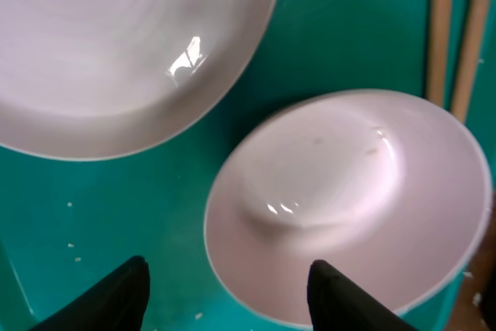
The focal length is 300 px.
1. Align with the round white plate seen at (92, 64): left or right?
left
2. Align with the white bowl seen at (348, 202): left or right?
right
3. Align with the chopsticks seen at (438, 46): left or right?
right
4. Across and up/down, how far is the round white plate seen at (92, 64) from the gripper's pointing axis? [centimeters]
left 6.7 centimeters; up 5.3 centimeters
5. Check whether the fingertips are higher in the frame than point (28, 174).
no
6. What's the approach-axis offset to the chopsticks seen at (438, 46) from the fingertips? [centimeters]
around 8.2 centimeters
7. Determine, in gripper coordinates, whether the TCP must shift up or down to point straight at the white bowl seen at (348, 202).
down
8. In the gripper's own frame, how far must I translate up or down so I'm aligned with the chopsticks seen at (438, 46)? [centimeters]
up 6.1 centimeters
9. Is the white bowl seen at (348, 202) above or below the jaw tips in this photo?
above
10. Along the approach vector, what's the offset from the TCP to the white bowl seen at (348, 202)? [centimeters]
around 7.7 centimeters
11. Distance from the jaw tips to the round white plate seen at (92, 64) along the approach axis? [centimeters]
around 8.2 centimeters
